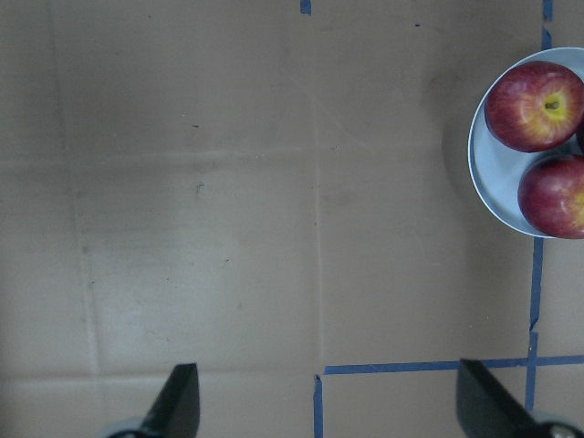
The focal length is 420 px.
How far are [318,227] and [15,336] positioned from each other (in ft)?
1.140

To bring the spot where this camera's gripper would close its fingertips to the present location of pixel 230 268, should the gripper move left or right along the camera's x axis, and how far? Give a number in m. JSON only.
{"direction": "left", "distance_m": 0.078}

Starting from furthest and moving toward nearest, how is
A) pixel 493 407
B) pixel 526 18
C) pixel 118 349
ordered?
pixel 118 349
pixel 526 18
pixel 493 407

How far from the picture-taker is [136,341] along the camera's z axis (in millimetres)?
456

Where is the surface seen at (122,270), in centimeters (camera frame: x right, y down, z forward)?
(-17.9, 5.4, 44.5)

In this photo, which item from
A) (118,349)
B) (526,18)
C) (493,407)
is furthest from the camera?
(118,349)

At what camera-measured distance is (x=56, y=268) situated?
0.445 m

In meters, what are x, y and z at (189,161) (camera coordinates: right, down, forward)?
(-0.106, -0.058, 0.430)

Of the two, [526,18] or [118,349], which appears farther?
[118,349]

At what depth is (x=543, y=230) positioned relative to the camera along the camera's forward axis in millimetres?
396

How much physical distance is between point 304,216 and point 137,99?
0.204 metres

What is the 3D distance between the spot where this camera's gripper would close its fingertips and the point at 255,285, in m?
0.293

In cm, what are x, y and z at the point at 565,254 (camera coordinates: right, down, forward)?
(28.4, 3.7, 44.3)

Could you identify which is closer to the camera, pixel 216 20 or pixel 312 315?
pixel 216 20

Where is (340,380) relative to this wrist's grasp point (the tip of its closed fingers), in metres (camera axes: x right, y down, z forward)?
(0.039, 0.118, 0.302)

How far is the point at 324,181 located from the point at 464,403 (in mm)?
312

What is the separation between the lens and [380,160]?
0.430m

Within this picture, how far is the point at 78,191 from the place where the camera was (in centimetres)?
43.3

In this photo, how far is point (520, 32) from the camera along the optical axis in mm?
413

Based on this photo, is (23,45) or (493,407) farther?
(23,45)

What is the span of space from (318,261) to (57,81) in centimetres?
31.7

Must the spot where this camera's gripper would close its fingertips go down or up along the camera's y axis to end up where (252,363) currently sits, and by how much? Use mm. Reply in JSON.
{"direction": "down", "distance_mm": 99}

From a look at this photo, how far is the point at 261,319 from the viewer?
453 millimetres

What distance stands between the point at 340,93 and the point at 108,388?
40.0cm

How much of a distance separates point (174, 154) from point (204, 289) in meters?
0.143

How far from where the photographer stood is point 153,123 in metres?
0.425

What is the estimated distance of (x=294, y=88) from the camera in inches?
16.56
